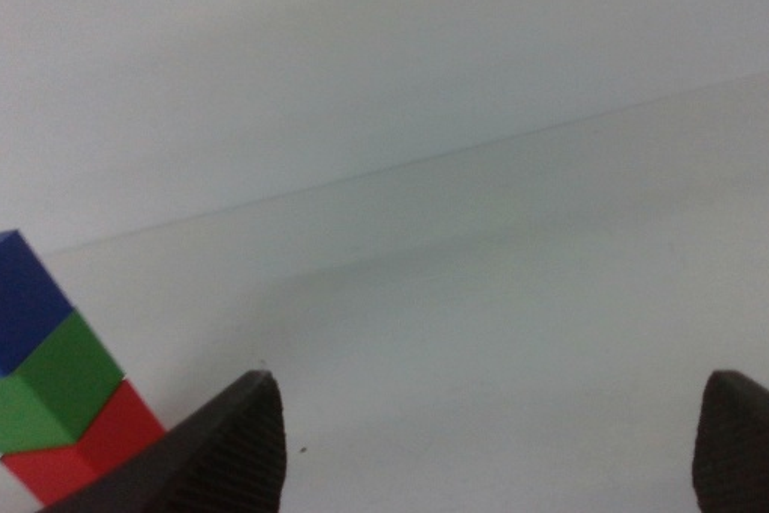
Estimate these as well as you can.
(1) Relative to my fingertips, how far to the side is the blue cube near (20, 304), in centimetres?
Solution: In the left-right direction, the blue cube near (20, 304) is displaced from the claw by 21.3 centimetres left.
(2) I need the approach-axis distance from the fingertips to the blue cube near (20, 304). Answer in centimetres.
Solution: The approach depth from the fingertips to the blue cube near (20, 304) is about 19.4 centimetres.
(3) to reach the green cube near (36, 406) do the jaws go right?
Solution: No.
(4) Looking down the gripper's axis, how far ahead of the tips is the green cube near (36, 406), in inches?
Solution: The green cube near (36, 406) lies ahead of the gripper tips, along the gripper axis, by 7.1 inches.
